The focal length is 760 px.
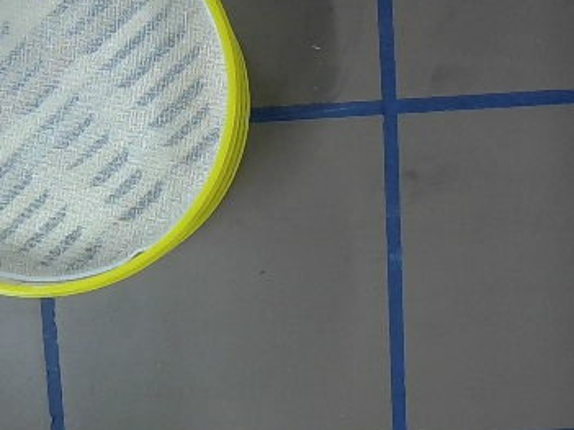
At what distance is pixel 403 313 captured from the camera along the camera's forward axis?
20.82 inches

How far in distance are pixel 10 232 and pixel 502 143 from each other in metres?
0.322

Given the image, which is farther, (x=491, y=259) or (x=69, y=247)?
(x=491, y=259)

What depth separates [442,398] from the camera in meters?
0.536

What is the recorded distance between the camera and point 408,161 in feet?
1.694

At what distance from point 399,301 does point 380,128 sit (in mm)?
121

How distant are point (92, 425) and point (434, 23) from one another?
0.367 meters

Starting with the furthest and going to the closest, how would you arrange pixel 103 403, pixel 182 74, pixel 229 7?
pixel 103 403 > pixel 229 7 > pixel 182 74

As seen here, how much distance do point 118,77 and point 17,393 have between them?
0.827ft

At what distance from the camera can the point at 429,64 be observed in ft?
1.668

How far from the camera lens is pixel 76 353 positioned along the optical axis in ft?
1.742

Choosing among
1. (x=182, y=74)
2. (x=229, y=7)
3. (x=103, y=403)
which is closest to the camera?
(x=182, y=74)

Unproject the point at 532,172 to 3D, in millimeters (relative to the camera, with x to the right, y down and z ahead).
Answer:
(167, -29, 518)

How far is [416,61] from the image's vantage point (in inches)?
20.00

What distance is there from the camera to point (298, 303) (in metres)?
0.528

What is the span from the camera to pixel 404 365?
0.533 metres

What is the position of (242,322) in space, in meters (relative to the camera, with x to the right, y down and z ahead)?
(-0.031, 0.076, 0.529)

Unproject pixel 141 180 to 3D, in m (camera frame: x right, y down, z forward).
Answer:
(-0.083, -0.020, 0.429)

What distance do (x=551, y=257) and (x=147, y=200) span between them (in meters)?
0.281

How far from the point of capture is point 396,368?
1.751ft

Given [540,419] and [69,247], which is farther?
[540,419]
